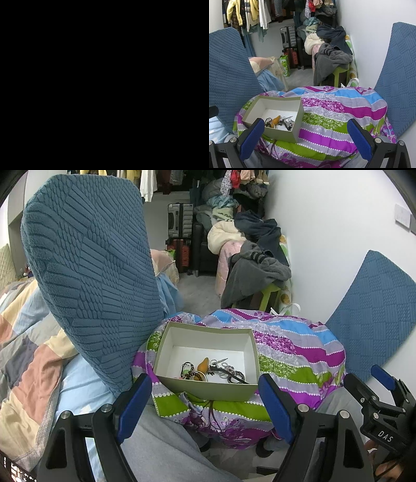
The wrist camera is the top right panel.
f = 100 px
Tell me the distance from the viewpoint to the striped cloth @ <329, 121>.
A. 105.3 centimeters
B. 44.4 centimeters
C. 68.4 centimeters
B
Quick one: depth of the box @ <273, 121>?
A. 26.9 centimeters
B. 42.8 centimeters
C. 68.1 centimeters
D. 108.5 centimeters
B
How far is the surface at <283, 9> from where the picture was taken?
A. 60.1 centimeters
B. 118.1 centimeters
B
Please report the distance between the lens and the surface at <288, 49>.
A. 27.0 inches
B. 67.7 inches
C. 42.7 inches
B
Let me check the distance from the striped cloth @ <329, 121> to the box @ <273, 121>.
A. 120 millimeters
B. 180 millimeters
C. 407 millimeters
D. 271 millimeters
D
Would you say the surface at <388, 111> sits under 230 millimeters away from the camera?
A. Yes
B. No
B
